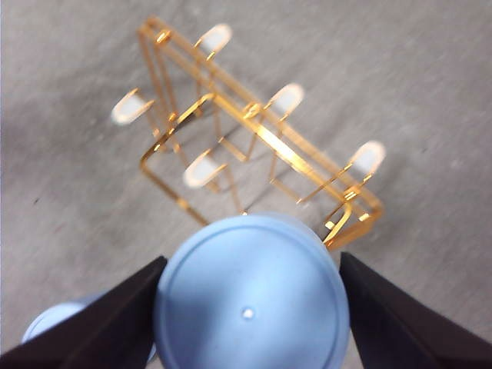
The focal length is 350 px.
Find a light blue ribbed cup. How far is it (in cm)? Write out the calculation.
Location: (251, 296)
Edge pixels: (157, 290), (344, 290)
Apparent span = 344 - 157 = 187 px
True span ~ 5.3 cm
Depth = focal length * true span / apparent span = 350 * 5.3 / 187 = 9.9 cm
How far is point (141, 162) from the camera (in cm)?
41.1
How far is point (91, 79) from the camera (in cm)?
44.4
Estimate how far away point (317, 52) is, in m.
0.47
